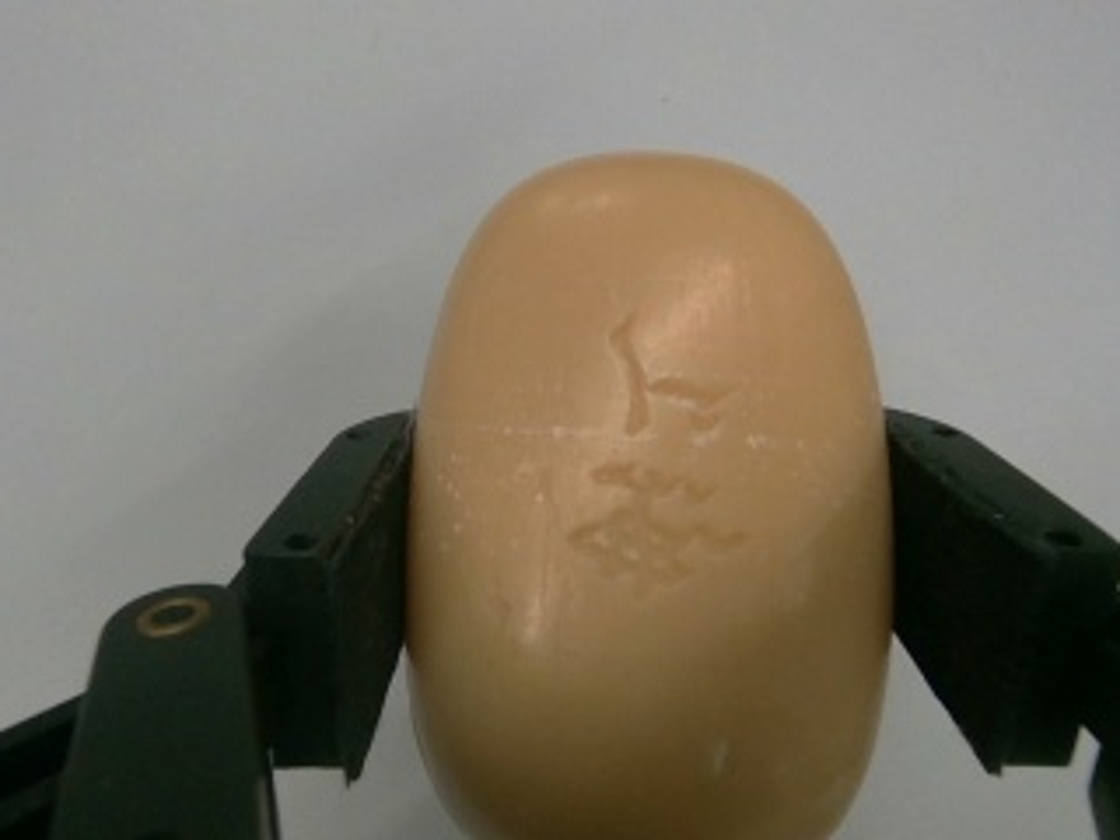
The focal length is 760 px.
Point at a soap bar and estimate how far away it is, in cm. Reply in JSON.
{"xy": [649, 558], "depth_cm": 7.6}
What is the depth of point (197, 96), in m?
0.20
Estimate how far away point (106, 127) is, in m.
0.20
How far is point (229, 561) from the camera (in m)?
0.15
